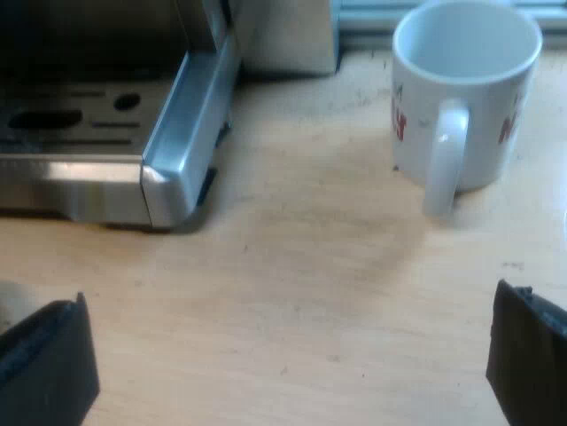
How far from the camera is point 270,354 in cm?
31.5

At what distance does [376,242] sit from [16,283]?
0.809ft

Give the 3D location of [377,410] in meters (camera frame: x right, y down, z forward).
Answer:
(0.046, 0.099, 0.287)

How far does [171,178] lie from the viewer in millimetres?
338

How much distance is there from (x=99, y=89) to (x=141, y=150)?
85 mm

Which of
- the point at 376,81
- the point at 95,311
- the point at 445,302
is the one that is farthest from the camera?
the point at 376,81

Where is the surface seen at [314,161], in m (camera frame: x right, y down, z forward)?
(0.018, -0.046, 0.403)

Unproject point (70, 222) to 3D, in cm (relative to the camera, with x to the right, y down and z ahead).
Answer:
(-16.3, 0.0, 40.2)

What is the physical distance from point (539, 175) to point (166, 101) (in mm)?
254

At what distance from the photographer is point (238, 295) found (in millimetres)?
343

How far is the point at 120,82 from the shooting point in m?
0.399

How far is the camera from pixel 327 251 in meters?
0.353

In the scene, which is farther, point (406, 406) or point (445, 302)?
point (445, 302)

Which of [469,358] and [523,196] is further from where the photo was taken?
[523,196]

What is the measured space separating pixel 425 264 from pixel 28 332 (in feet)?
0.919

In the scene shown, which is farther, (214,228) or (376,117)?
(376,117)

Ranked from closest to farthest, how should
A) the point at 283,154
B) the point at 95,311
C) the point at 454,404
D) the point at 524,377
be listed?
the point at 524,377
the point at 454,404
the point at 95,311
the point at 283,154

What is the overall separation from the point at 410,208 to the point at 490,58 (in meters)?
0.109

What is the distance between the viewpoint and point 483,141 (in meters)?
0.325

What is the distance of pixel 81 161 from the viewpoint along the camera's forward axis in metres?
0.351

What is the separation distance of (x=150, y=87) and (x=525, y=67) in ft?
0.807

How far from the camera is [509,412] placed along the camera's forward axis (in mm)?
100

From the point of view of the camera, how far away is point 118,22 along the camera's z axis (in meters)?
0.401
